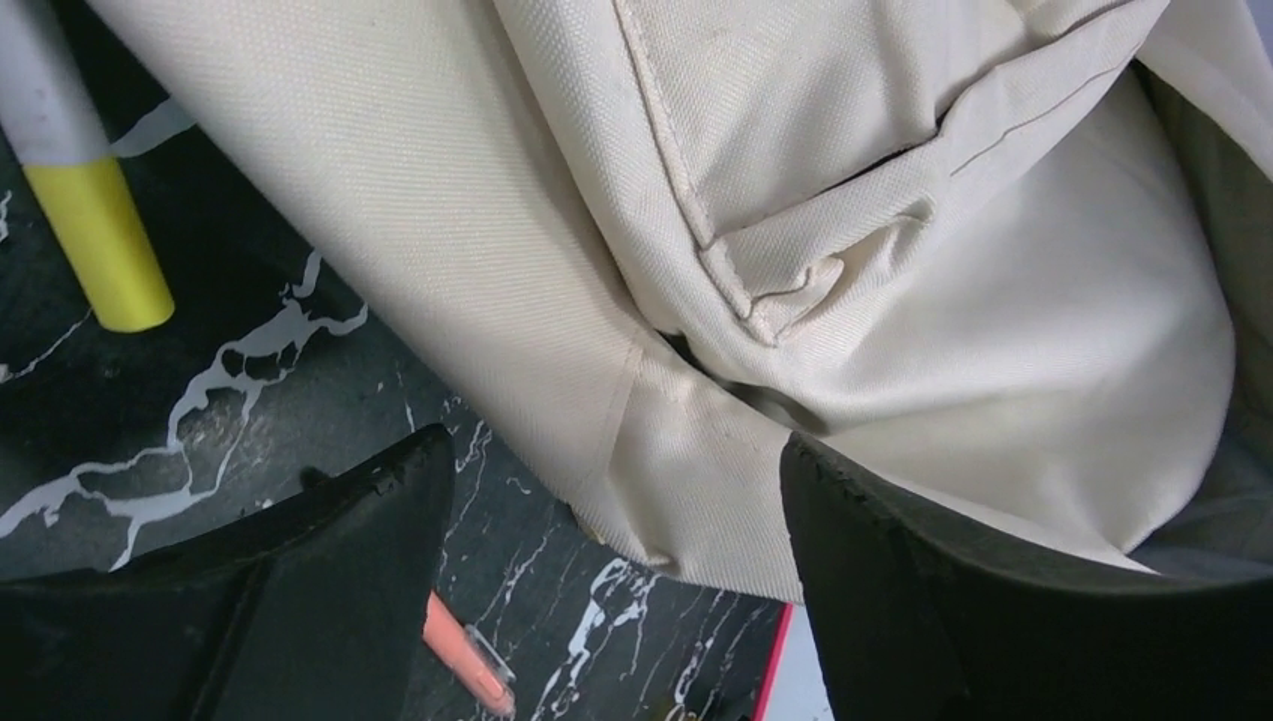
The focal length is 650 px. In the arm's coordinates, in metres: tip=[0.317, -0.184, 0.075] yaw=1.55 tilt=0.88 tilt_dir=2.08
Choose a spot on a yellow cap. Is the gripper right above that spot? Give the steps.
Yellow cap: pixel (81, 191)
Where the gripper would land: (614, 443)
Error right in the picture ≈ -0.072 m
Error up in the picture ≈ 0.061 m
Picture right, in the arm's axes = (cos(yaw), sin(yaw)) = (cos(1.55), sin(1.55)) = (0.021, 1.000)
Picture up, in the arm's axes = (-sin(yaw), cos(yaw)) = (-1.000, 0.021)
Move = error right × picture right + error up × picture up = -0.072 × (0.021, 1.000) + 0.061 × (-1.000, 0.021) = (-0.063, -0.071) m
Goal = tip + move = (0.317, -0.184) + (-0.063, -0.071) = (0.254, -0.255) m
Distance to move = √((-0.063)² + (-0.071)²) = 0.095 m
Lined up (within 0.02 m)? 0.095 ≥ 0.02, so no
